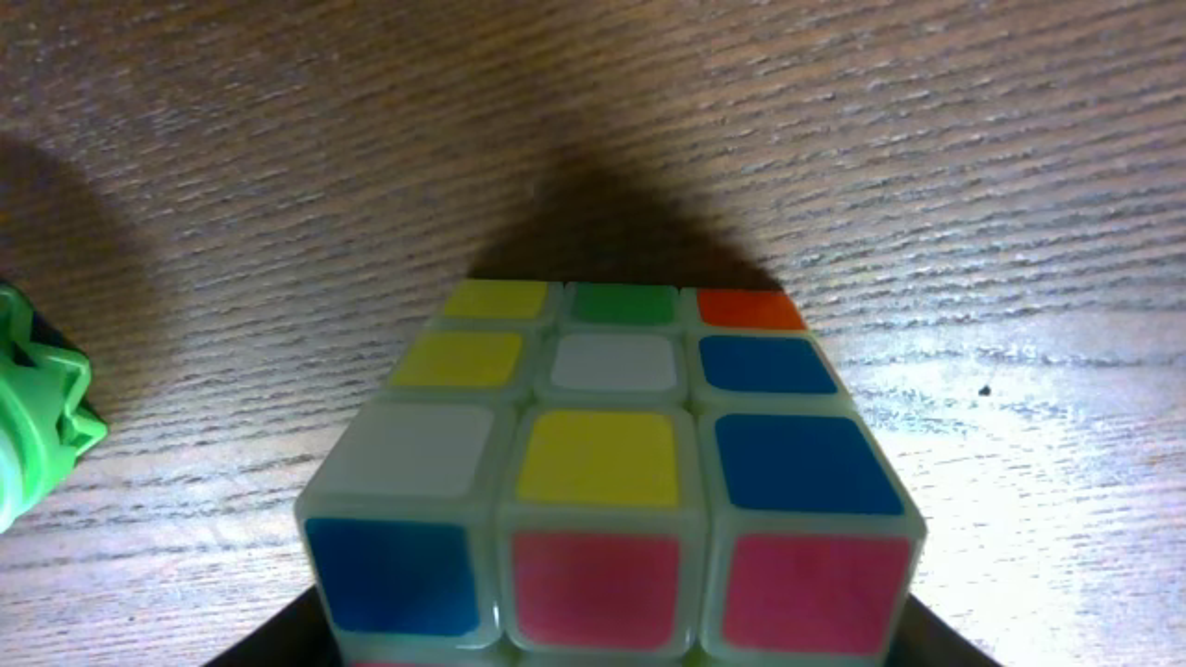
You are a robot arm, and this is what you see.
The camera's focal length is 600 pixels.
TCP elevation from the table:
2.7 centimetres
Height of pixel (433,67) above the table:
0.0 centimetres
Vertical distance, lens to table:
9.8 centimetres
